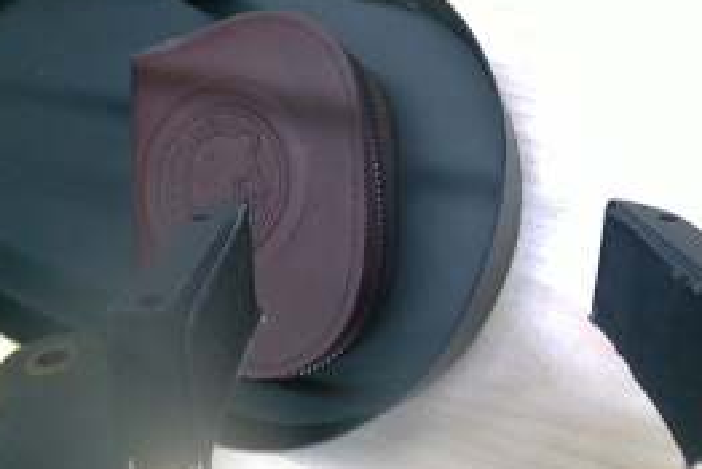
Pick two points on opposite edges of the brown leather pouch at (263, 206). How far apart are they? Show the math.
True span ≈ 10.7 cm
Edge pixels: (260, 11), (267, 376)
Apparent span = √((267 − 260)² + (376 − 11)²) = 365 px
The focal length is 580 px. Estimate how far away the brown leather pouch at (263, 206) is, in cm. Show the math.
Depth = focal length × true span / apparent span = 580 × 10.7 / 365 = 17.0 cm
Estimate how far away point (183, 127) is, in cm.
18.1
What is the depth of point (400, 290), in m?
0.178
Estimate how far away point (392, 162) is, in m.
0.179
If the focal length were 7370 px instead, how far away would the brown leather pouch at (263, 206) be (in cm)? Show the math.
Depth = focal length × true span / apparent span = 7370 × 10.7 / 365 = 216.1 cm
